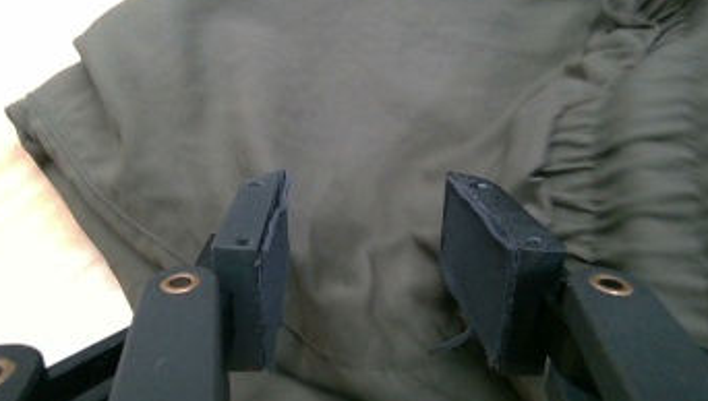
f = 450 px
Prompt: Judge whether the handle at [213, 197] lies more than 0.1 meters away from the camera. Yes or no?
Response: The camera can't see the handle from here.

